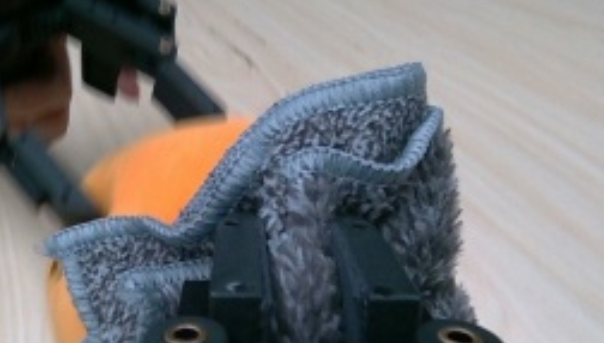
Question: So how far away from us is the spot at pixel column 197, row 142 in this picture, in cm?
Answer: About 15.3 centimeters

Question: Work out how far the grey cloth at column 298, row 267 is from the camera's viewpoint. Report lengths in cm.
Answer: About 8.4 centimeters

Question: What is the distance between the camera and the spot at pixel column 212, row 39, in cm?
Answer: About 45.9 centimeters

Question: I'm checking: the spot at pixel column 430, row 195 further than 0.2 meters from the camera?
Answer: No

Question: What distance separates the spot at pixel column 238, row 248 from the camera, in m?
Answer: About 0.082 meters

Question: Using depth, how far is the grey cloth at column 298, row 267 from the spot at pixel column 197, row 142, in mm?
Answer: About 79 millimeters

